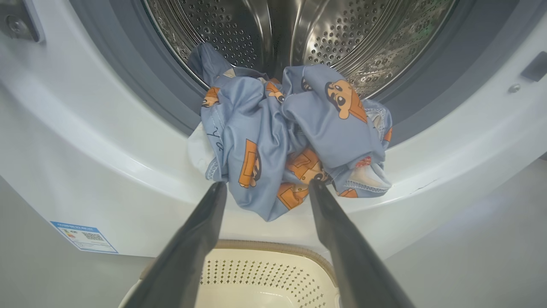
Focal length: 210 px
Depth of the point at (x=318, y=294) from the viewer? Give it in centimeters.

The point at (x=318, y=294) sits about 33.8 centimeters away.

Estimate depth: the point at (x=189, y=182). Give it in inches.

The camera is 9.7 inches from the point at (x=189, y=182).

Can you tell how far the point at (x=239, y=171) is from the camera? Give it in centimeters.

That's 17.2 centimeters.

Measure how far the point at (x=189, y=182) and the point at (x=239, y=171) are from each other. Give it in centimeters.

Estimated: 10.5 centimeters.

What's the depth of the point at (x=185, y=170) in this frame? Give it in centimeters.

It's about 23.7 centimeters away.

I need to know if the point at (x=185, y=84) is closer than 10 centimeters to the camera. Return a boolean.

false

